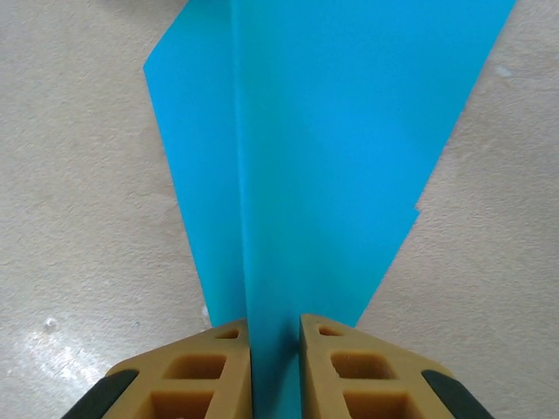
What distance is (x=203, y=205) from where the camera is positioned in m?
0.11

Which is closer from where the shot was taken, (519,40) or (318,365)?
(318,365)

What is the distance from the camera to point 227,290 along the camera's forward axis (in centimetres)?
10.1

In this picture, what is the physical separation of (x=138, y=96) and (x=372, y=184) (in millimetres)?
81

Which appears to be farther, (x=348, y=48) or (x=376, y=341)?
(x=348, y=48)

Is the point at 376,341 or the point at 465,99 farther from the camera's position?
the point at 465,99

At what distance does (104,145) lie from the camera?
111 millimetres

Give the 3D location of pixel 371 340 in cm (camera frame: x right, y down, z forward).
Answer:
(2.1, 3.0, 7.6)

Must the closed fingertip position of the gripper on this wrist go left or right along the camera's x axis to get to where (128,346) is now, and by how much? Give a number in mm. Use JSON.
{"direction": "left", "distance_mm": 45}

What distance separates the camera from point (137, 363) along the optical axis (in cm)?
6.7

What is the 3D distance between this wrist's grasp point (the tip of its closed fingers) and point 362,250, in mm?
33

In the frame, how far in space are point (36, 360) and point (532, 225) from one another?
154 millimetres

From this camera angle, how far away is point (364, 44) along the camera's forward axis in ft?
0.36

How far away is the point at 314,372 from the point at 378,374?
0.02 m

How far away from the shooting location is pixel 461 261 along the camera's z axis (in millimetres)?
103

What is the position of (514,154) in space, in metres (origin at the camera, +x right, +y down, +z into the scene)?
(0.075, -0.017, 0.107)

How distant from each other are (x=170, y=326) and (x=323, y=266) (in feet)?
0.16

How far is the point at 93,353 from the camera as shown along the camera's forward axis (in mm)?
101

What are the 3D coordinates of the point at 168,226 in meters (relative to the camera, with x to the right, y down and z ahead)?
(-0.034, 0.006, 0.106)

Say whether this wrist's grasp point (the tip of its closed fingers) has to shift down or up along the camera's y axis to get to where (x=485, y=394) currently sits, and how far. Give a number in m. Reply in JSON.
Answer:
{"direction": "down", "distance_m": 0.019}

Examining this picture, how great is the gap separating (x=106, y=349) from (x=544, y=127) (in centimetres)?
15.1

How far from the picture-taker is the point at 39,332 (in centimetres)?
10.2

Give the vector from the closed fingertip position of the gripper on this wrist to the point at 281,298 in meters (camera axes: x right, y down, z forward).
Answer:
(0.000, -0.008, 0.002)

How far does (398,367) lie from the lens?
65mm

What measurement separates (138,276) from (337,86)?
8.5 cm
